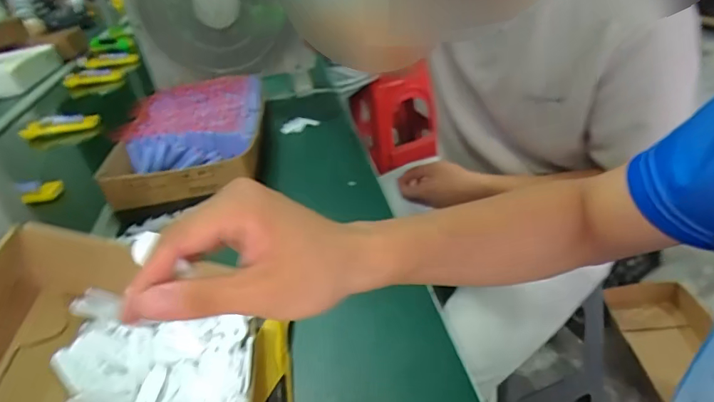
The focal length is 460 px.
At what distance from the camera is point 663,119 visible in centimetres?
59.2

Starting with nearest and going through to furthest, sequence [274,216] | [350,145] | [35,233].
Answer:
[274,216]
[35,233]
[350,145]

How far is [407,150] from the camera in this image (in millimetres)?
2053

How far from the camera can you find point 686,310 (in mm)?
1303

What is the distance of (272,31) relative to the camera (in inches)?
38.68

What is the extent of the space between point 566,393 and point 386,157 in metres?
1.230

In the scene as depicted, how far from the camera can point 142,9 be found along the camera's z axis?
982 mm

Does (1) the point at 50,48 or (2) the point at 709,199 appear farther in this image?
(1) the point at 50,48

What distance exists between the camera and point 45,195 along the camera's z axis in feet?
2.612

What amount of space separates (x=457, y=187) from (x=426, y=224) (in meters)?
0.406

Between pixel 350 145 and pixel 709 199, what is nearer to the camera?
pixel 709 199

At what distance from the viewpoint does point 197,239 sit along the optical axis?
0.235 meters

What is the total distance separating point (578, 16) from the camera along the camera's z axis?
75.3cm

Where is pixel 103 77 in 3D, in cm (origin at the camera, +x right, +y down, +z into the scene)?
(-78.7, -38.4, 143.8)

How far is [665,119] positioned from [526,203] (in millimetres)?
366

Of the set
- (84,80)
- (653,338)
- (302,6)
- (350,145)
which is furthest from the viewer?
(84,80)

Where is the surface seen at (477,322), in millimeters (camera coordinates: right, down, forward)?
(169, 171, 652)

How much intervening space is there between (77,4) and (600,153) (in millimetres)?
2366

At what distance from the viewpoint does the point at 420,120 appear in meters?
2.286

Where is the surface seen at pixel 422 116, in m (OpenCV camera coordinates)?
(0.321, -0.411, 2.253)

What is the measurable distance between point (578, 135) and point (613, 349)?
2.657 ft

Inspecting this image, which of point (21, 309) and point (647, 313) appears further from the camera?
point (647, 313)

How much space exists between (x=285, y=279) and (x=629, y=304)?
140.6cm
